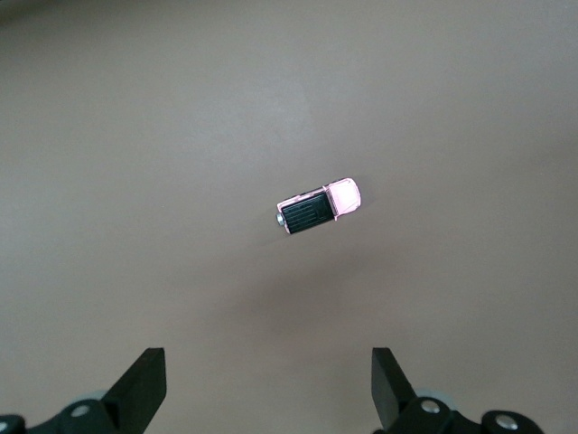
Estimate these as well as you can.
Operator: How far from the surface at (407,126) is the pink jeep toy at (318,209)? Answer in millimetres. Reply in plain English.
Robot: Straight-line distance, the pink jeep toy at (318,209) to the surface at (407,126): 192 mm.
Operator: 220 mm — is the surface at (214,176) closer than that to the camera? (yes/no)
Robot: no
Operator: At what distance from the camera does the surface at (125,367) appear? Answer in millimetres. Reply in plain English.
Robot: The camera sees the surface at (125,367) at a depth of 598 mm.
